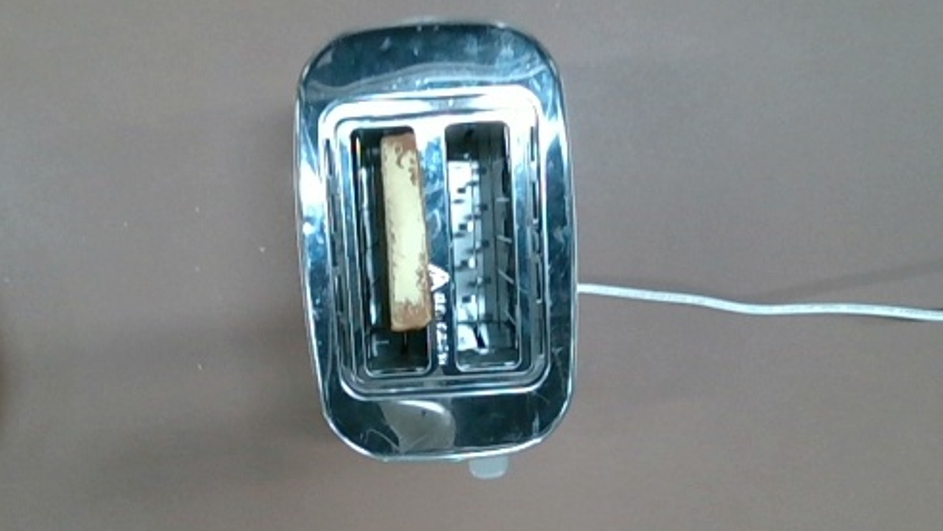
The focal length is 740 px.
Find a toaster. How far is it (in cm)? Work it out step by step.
Position in the image: (432, 152)
Endpoints: (427, 23), (445, 459)
Span in pixels = √((445 − 427)² + (459 − 23)²) = 436 px
Real span ≈ 24.5 cm
Distance from the camera = focal length × real span ÷ span in pixels = 740 × 24.5 ÷ 436 = 41.6 cm
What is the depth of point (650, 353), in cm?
60.2
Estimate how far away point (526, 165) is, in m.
0.41
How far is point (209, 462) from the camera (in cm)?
61.4
